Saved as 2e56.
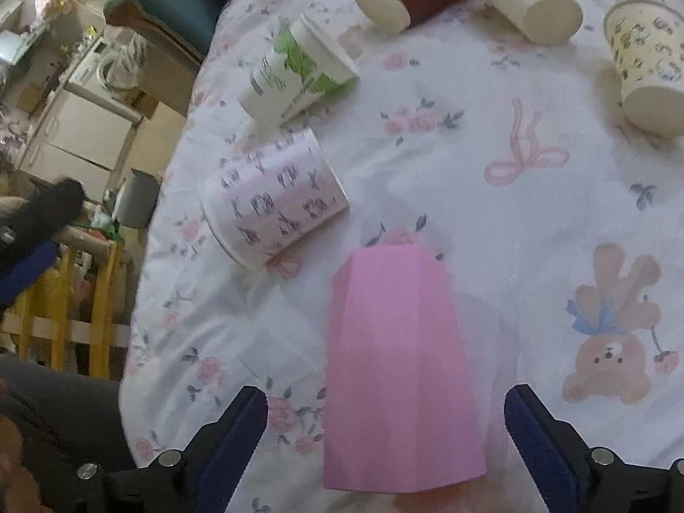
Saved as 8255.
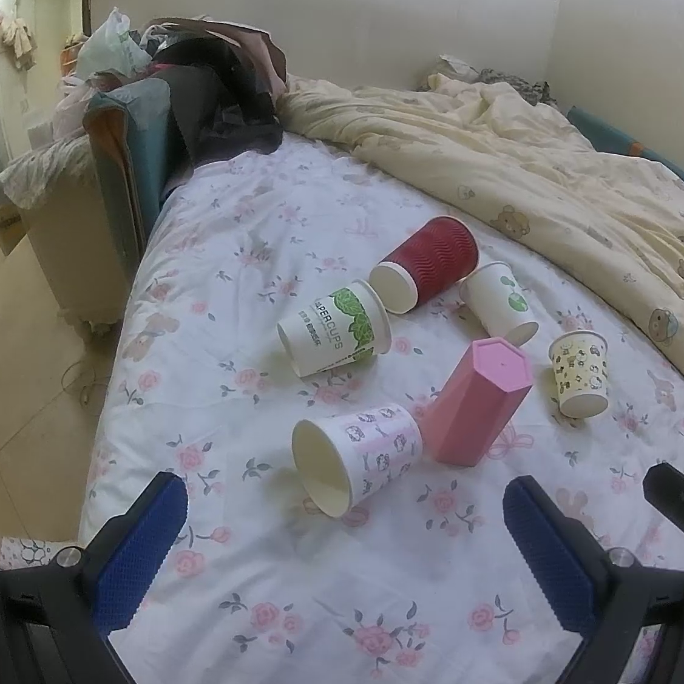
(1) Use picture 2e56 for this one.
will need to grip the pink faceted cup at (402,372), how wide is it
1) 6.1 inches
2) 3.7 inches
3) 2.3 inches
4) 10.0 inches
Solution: 3)
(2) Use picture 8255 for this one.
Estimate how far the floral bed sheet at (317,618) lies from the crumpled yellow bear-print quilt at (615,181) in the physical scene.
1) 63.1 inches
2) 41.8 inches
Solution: 2)
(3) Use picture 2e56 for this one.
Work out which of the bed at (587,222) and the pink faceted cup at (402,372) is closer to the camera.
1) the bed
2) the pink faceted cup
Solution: 2)
